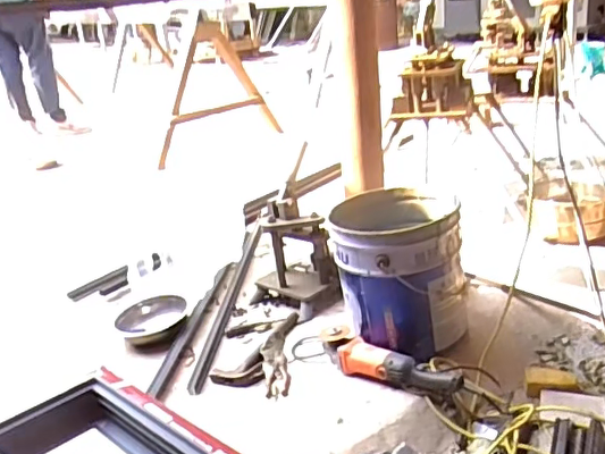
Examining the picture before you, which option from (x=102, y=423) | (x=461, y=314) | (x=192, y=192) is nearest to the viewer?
(x=102, y=423)

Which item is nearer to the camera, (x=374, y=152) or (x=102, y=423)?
(x=102, y=423)

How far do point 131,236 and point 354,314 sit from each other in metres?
1.102

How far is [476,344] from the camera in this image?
1365mm

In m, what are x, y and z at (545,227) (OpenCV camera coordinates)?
(0.724, 0.001, 1.842)

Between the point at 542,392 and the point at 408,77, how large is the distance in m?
0.988

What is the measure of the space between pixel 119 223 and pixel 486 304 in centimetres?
142.0

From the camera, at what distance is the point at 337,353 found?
53.19 inches

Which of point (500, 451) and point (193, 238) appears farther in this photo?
point (193, 238)

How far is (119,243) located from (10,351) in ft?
1.932

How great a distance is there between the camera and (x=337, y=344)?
1360 mm

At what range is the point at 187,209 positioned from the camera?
8.178ft

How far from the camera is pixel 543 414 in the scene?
47.49 inches

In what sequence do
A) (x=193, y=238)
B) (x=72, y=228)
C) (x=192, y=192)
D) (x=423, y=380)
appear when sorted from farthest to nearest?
1. (x=192, y=192)
2. (x=72, y=228)
3. (x=193, y=238)
4. (x=423, y=380)

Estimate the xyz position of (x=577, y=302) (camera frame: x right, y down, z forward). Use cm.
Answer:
(72.2, 19.9, 161.1)

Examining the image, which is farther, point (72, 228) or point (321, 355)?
point (72, 228)

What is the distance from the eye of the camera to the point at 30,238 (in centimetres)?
233.6

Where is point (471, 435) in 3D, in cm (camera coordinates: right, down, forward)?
(32.4, 40.0, 118.8)

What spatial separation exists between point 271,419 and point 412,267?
16.07 inches

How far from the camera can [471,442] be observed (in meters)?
1.177

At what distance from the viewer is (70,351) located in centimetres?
164.2

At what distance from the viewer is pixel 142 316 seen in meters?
1.662

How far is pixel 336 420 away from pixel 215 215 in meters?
1.291
